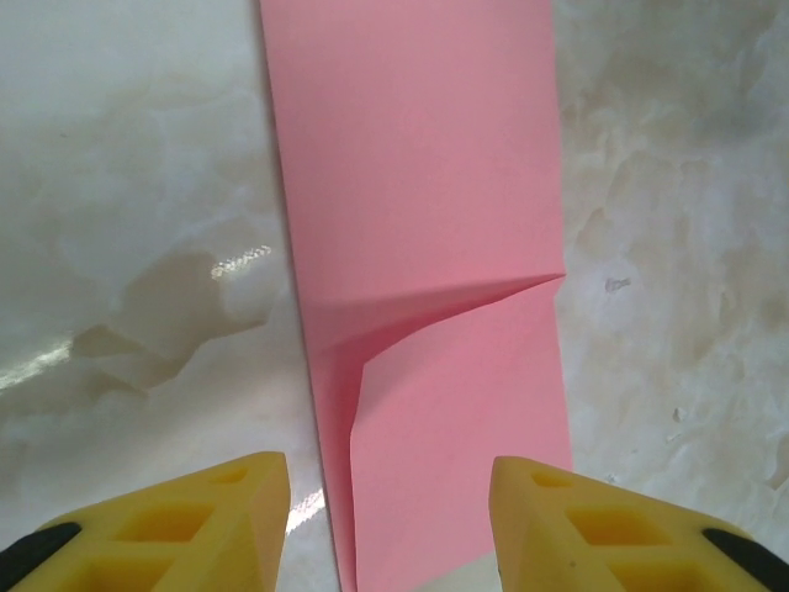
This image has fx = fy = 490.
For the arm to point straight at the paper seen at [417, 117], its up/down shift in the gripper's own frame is 6 cm up.
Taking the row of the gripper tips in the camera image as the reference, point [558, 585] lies below it.
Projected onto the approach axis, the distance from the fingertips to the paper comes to 9 cm.
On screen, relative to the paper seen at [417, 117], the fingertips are lower.
